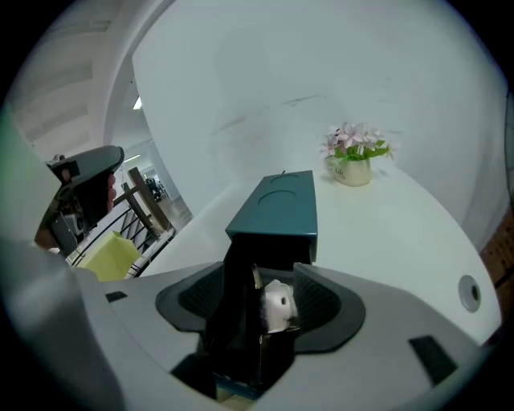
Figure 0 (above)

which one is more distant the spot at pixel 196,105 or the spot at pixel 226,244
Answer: the spot at pixel 196,105
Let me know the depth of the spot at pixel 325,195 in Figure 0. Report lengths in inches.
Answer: approximately 13.2 inches
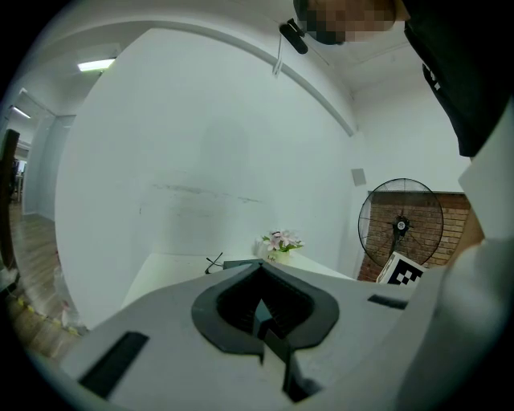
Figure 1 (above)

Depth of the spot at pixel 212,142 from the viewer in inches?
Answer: approximately 19.8 inches
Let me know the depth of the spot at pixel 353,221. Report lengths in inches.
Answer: approximately 50.1 inches
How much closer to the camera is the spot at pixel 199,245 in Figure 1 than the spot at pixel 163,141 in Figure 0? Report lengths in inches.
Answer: 7.7 inches
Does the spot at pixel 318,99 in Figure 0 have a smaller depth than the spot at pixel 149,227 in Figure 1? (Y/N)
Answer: Y
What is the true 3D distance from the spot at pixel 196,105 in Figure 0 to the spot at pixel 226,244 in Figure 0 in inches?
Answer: approximately 26.9 inches
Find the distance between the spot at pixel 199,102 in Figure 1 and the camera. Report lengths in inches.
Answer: approximately 17.7 inches
